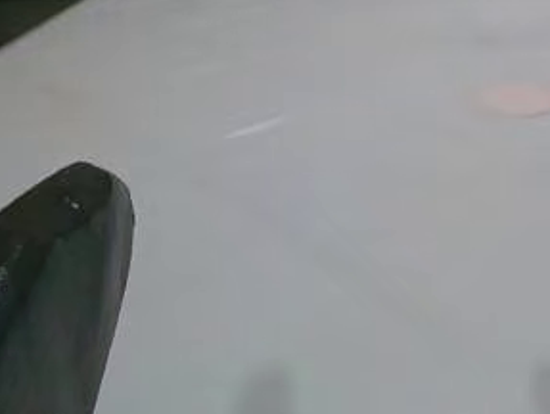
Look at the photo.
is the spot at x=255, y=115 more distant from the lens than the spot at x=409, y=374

Yes

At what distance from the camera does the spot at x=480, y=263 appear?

Roughly 0.279 m

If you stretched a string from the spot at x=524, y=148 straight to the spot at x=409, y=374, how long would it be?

Roughly 0.166 m

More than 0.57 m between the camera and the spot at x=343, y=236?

No

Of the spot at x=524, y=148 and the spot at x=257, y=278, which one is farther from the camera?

The spot at x=524, y=148

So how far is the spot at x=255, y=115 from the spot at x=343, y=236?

Roughly 0.145 m

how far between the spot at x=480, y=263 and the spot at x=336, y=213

Roughly 0.068 m

